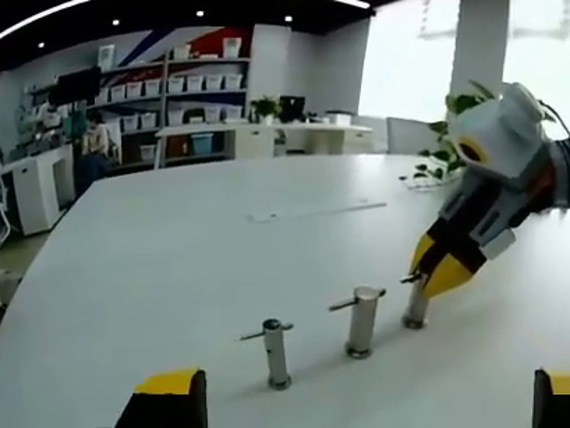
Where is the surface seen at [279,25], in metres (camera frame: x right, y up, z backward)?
(-0.362, 3.737, -5.072)

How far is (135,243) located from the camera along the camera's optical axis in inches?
17.50

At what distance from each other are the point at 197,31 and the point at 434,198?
5808mm

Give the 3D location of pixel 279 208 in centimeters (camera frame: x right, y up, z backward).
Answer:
(-1.1, 1.1, -58.4)

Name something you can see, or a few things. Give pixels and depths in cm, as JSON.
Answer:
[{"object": "pins", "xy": [361, 319], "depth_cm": 21.3}]

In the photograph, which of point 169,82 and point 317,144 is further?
point 169,82

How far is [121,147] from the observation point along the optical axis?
4.58 m

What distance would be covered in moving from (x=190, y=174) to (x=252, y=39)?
17.369ft

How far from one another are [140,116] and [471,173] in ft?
17.65

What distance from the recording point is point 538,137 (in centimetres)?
15.7

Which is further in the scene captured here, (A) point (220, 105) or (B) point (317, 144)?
(A) point (220, 105)

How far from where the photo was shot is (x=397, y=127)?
1637 millimetres

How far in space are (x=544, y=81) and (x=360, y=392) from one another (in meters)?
2.85

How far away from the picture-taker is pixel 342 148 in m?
3.35

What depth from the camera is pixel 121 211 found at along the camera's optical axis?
1.937ft

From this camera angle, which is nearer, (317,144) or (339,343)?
(339,343)

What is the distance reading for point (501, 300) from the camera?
280 millimetres

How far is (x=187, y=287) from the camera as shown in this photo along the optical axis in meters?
0.33
